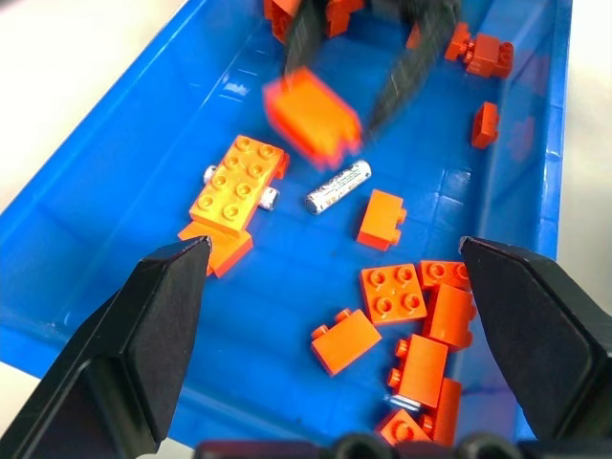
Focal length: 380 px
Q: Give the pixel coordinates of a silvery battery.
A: <337, 185>
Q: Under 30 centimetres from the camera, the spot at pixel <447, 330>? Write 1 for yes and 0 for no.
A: 1
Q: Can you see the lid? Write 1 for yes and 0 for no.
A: 0
